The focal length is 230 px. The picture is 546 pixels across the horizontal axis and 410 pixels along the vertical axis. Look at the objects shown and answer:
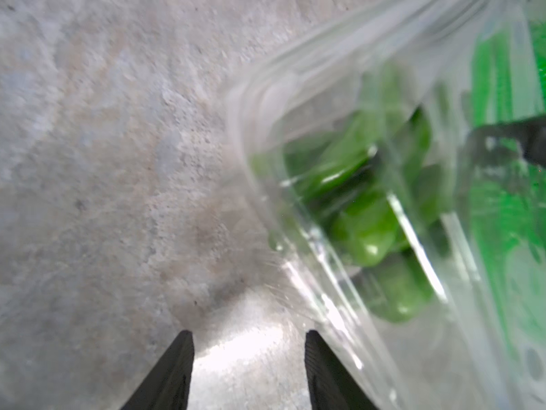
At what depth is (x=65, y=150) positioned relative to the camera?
7.9 cm

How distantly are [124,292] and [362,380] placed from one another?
153mm

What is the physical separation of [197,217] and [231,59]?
7.6 centimetres

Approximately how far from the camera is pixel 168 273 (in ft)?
0.32

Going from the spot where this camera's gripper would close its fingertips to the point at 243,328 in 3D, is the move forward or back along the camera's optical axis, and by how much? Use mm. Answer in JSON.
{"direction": "forward", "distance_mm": 20}

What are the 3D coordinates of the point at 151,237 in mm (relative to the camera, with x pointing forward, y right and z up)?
(93, -53, -13)

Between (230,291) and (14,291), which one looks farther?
(230,291)

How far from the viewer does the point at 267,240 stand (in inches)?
4.81

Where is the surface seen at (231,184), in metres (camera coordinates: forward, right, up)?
(0.113, -0.021, 0.010)

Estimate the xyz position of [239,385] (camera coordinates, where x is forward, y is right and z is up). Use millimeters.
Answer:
(112, -17, -84)

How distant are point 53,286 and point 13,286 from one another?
1.1 cm

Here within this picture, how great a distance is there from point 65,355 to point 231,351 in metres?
0.07

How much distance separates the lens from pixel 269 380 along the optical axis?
0.395ft

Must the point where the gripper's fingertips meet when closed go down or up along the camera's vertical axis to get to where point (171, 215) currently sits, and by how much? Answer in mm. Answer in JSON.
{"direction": "up", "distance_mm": 47}

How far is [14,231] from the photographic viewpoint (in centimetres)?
7.1

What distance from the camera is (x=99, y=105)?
0.281 ft

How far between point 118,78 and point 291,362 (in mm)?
156

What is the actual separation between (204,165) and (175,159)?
1.3 centimetres

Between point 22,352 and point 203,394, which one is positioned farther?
point 203,394

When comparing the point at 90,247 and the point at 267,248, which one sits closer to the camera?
the point at 90,247

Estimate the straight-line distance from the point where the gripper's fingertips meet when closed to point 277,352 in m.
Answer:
0.04

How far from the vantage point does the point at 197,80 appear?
10.6 cm

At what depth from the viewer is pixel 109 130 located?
0.286 ft

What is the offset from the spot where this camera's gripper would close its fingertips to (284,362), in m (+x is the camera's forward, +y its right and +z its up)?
(0.032, 0.016, -0.029)

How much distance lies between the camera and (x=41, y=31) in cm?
7.7
